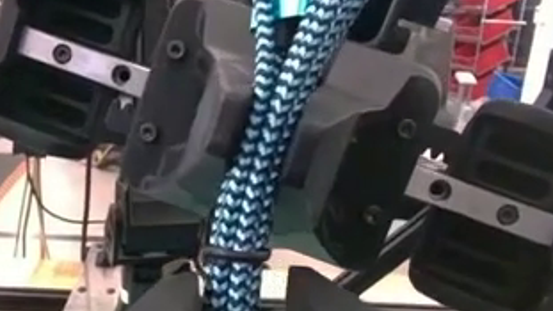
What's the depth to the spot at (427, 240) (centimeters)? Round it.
18 centimeters
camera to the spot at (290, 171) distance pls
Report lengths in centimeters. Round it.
12 centimeters
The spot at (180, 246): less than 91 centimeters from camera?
yes
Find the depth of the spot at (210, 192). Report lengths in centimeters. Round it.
12 centimeters
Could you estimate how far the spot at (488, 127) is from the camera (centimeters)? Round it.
18 centimeters
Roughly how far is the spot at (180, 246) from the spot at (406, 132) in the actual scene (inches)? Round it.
15 inches
